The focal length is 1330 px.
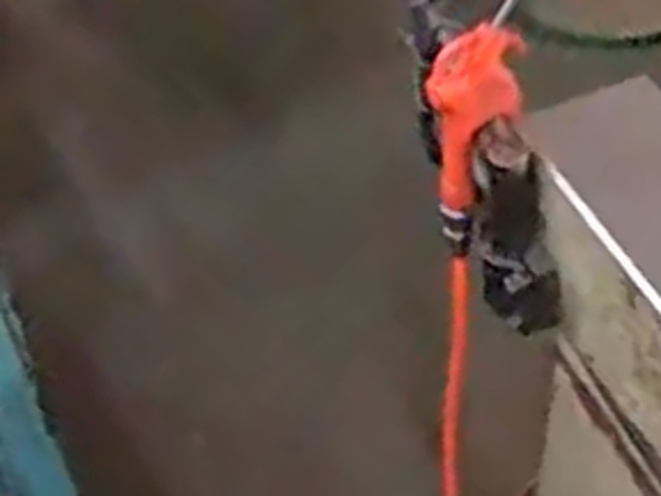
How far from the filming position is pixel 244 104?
217.5 cm

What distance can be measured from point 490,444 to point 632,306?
0.916 m

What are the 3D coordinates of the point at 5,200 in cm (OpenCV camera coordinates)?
(-49.7, -7.4, 209.4)

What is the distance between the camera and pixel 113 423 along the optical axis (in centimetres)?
184.8

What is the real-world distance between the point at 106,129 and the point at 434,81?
1.429 metres

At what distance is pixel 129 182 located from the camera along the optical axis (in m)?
2.131

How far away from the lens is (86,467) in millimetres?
1815

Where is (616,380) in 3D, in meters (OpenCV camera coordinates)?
(0.183, 0.085, 0.844)

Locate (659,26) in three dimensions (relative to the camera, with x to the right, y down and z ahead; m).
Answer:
(0.576, -0.388, 2.276)

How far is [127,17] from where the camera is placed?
231.0 centimetres

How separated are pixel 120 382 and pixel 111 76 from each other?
614mm

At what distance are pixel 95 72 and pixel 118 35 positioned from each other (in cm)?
8.0

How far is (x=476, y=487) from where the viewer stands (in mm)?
1687

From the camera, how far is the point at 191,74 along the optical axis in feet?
7.361

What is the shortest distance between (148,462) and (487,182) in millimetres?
1034

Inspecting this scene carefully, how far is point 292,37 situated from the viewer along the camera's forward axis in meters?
2.212

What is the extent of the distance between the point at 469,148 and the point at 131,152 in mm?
1367

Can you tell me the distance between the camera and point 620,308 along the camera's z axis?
0.809m
